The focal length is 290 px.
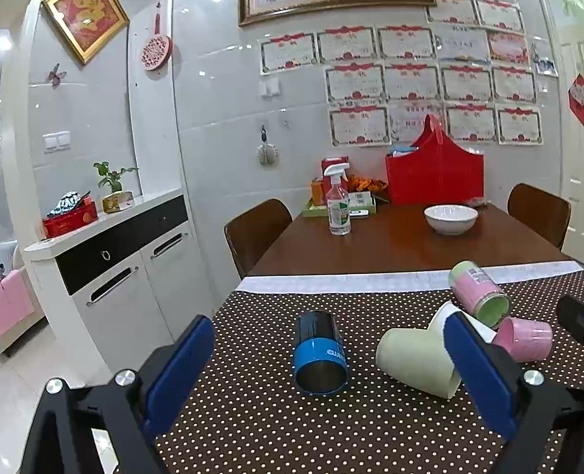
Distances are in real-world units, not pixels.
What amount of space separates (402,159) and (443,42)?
663mm

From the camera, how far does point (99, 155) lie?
129.6 centimetres

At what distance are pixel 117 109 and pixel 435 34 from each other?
5.839 feet

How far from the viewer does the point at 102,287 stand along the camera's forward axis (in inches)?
38.19

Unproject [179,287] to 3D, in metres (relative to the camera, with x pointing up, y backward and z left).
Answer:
(-0.271, -1.472, 0.617)

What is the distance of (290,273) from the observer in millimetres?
698

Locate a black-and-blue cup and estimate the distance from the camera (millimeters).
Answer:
(319, 354), 324 millimeters

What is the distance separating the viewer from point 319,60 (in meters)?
1.184

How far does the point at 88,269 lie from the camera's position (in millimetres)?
909

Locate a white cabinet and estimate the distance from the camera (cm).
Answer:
(126, 265), 112.2 cm

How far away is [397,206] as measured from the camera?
1.111 meters

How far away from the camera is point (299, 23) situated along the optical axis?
3.716 ft

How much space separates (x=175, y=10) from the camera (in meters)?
1.228

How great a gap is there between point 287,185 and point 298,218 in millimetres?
344

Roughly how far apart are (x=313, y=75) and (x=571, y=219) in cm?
235.0

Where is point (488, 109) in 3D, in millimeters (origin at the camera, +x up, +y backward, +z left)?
(624, -1046, -917)

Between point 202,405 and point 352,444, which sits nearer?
point 352,444

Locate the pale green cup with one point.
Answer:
(417, 363)

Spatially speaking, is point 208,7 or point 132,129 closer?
point 208,7
